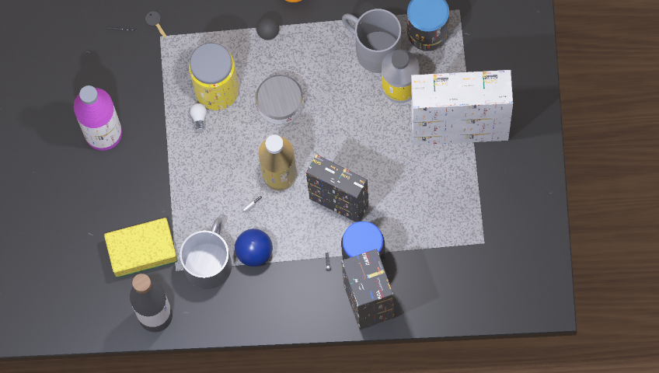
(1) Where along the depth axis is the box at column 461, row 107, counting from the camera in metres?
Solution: 4.11 m.
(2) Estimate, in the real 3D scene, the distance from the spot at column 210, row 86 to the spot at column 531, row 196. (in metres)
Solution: 0.60 m.
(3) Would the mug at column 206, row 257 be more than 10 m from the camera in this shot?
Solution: Nope.
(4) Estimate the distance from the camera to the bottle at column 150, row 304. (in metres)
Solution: 4.07 m.
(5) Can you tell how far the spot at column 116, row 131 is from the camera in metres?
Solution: 4.28 m.
